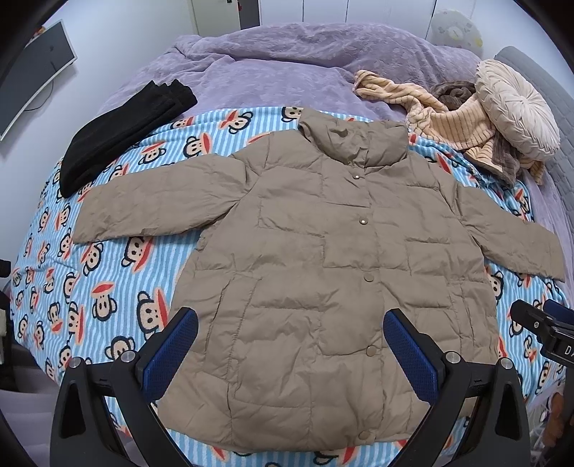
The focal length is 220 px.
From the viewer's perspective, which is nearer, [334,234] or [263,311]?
[263,311]

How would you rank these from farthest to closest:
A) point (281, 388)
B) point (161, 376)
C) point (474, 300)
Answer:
point (474, 300)
point (281, 388)
point (161, 376)

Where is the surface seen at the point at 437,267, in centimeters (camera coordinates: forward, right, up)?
(30.9, 24.8, -3.7)

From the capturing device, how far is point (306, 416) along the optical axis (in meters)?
0.215

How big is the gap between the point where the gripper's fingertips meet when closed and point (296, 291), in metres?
0.155

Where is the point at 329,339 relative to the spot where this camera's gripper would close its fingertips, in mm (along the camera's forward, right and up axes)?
(127, 50, -83)

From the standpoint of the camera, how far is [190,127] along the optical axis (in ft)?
1.469

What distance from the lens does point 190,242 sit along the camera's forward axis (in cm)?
35.5

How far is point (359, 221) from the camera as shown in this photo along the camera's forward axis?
35.4 cm

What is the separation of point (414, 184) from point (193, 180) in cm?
43.0

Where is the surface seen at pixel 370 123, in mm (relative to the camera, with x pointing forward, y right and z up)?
(432, 188, 283)

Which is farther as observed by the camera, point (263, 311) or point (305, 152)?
point (305, 152)

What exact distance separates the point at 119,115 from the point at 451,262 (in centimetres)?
95.0

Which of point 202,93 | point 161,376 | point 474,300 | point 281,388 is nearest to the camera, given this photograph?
point 161,376

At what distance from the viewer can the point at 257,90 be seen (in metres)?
0.532

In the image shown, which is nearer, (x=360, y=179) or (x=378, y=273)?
(x=378, y=273)

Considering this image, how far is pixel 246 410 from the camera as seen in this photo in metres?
0.218

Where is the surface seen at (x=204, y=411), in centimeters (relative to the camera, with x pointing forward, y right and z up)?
(21.4, -11.1, -21.8)

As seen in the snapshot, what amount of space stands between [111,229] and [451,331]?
2.117 ft

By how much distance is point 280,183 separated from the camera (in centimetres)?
37.1

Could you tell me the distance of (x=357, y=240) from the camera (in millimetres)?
330

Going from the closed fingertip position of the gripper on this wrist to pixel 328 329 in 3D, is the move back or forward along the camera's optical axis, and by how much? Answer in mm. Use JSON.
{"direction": "forward", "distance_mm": 131}

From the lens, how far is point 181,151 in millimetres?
431

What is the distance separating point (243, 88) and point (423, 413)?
0.861 metres

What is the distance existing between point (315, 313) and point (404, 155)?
37.1 cm

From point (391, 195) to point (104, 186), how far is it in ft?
2.055

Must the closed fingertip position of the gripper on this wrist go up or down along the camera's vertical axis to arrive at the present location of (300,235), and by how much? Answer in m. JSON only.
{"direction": "up", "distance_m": 0.050}
